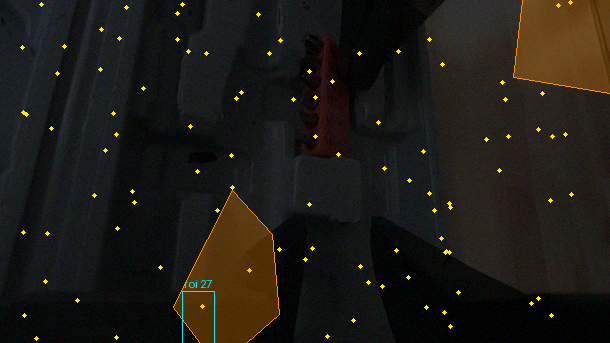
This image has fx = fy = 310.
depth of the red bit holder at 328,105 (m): 0.123
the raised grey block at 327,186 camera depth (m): 0.113
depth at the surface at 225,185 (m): 0.109
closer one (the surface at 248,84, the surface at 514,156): surface at 248,84
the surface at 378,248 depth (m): 0.093
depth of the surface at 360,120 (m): 0.134
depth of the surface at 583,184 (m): 0.221
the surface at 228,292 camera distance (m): 0.057
